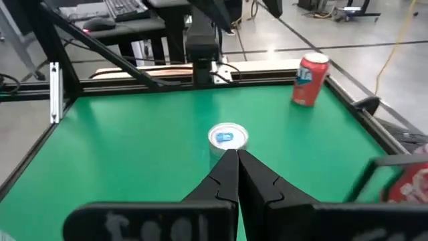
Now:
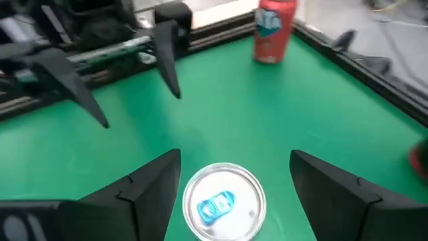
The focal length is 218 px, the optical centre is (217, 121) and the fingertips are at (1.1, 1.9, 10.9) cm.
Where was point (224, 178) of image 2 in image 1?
[231, 129]
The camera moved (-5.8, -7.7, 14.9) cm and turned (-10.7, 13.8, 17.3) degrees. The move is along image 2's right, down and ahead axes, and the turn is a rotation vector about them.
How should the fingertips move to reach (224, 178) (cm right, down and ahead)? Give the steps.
In image 1: (231, 129)
Lens distortion: small
Without the rotation = (231, 129) rotated by (10.7, -13.8, -17.3) degrees = (174, 92)
Disparity in y = 92 - 178 = -86 px
Pixels from centre = 92 - 121 = -29 px
Depth = (focal length * move down - pixels from centre * move ahead) / disparity = (218 * (-7.7) - (-29) * 14.9) / (-86) = (-1678.6 - (-432.1)) / (-86) = -1246.5 / (-86) = 14.5 cm
Right of the camera = (x - centre x) * depth / focal length = (224 - 217) * 14.5 / 218 = 0.5 cm
Down from the camera = (y - centre y) * depth / focal length = (178 - 121) * 14.5 / 218 = 3.8 cm
From the fingertips = (right, down, depth) - fingertips = (0.5, 3.8, 14.5) - (1.1, 1.9, 10.9) = (-0.6, 1.9, 3.6) cm
Is that point where the fingertips would close? no
